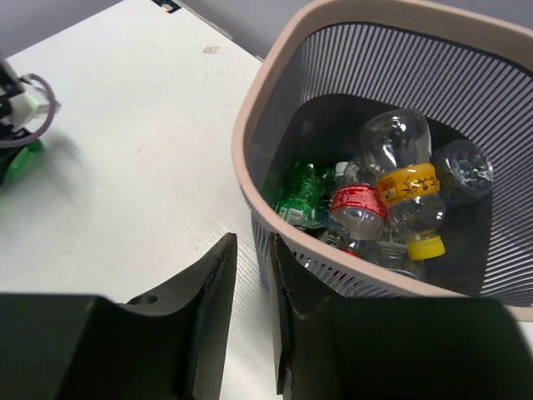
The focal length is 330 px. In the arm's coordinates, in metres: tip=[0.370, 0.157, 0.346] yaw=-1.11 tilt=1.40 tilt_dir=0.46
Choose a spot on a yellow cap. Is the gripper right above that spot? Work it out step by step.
Yellow cap: at (425, 249)
Where the gripper would land: (250, 337)
Gap right in the picture ≈ 0.157 m
Gap up in the picture ≈ 0.053 m
Picture right, in the arm's axes = (cos(yaw), sin(yaw)) = (cos(-1.11), sin(-1.11)) = (0.445, -0.896)
Picture up, in the arm's axes = (-sin(yaw), cos(yaw)) = (0.896, 0.445)
Move = gap right × picture right + gap up × picture up = 0.157 × (0.445, -0.896) + 0.053 × (0.896, 0.445) = (0.117, -0.117) m
New position = tip + move = (0.370, 0.157) + (0.117, -0.117) = (0.487, 0.040) m
Distance to move = √(0.117² + (-0.117)²) = 0.165 m
Lined up (within 0.02 m)? 0.165 ≥ 0.02, so no
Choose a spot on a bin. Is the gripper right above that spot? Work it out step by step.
Bin: at (348, 62)
Where the gripper would land: (250, 337)
Gap right in the picture ≈ 0.090 m
Gap up in the picture ≈ 0.230 m
Picture right, in the arm's axes = (cos(yaw), sin(yaw)) = (cos(-1.11), sin(-1.11)) = (0.445, -0.896)
Picture up, in the arm's axes = (-sin(yaw), cos(yaw)) = (0.896, 0.445)
Move = gap right × picture right + gap up × picture up = 0.090 × (0.445, -0.896) + 0.230 × (0.896, 0.445) = (0.246, 0.022) m
New position = tip + move = (0.370, 0.157) + (0.246, 0.022) = (0.616, 0.179) m
Distance to move = √(0.246² + 0.022²) = 0.247 m
Lined up (within 0.02 m)? 0.247 ≥ 0.02, so no
